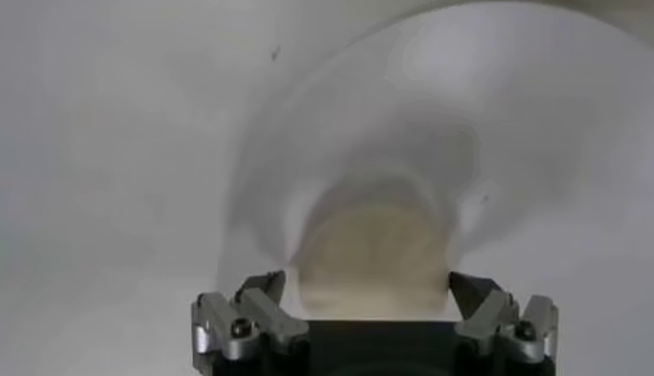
**In terms of distance from the camera, does the spot at (454, 136) exceed the spot at (258, 370)? Write 1 for yes and 0 for no.**
1

**Straight-line distance, the spot at (389, 58) to the spot at (218, 261)? (in cm) No need to be exact.**
15 centimetres

**depth from camera for the spot at (218, 261)
(in cm) No need to be exact.**
25 centimetres

**What is the distance between the camera and the spot at (354, 134)? (in cm) No need to be exact.**
24 centimetres

**What distance separates the spot at (389, 58) from the camera? (in cm) No need to be exact.**
23 centimetres

**Estimate the real-world distance between the spot at (354, 134) and the spot at (258, 370). (in cm) No need to be exact.**
14 centimetres

**Next, the distance between the spot at (325, 119) and the spot at (475, 117). (in cm) No need to be exact.**
9 centimetres

